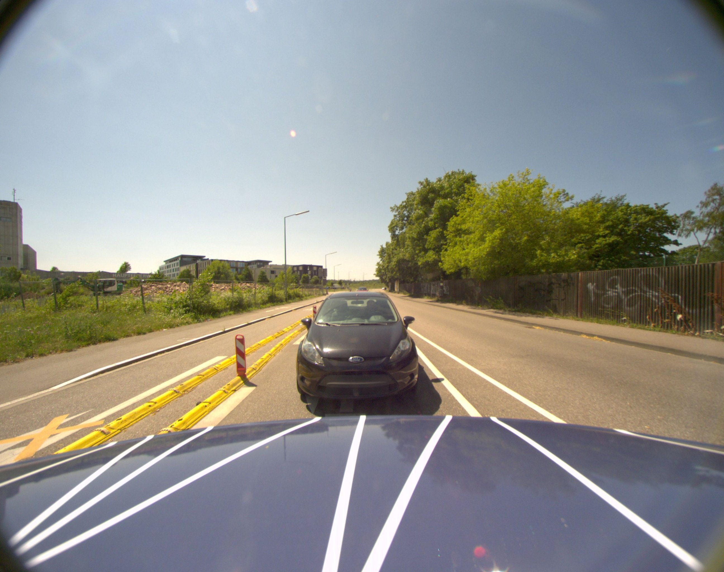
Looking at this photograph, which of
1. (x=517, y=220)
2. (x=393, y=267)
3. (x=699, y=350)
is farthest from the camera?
(x=393, y=267)

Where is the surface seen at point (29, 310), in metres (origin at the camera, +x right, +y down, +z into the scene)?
(-21.01, 1.33, 16.01)

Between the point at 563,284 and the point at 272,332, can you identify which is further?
the point at 563,284

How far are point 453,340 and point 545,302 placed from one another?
8.03 m

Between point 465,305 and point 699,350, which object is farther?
point 465,305

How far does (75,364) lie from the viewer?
569 cm

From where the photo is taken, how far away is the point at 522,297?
1440 centimetres

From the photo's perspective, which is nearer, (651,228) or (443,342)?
(443,342)

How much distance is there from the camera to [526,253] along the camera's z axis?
45.3 ft

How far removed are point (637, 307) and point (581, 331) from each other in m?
1.92

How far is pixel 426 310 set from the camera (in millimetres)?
18071

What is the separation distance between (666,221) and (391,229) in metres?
47.8

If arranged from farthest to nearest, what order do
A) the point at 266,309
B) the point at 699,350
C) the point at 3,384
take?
the point at 266,309
the point at 699,350
the point at 3,384

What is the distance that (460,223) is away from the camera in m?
21.7

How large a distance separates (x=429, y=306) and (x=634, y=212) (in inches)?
1953

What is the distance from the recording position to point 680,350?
6.26 meters

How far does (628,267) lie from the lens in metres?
44.3

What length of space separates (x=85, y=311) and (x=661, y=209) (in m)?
76.0

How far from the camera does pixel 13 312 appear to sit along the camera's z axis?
14.0 metres

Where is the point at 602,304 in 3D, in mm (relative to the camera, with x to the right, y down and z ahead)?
(9370, 607, 9957)

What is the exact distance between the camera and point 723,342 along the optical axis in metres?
6.76

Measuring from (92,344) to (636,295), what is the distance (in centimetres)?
1717

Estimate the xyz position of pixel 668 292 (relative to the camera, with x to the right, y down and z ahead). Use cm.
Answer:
(954, 12, 795)
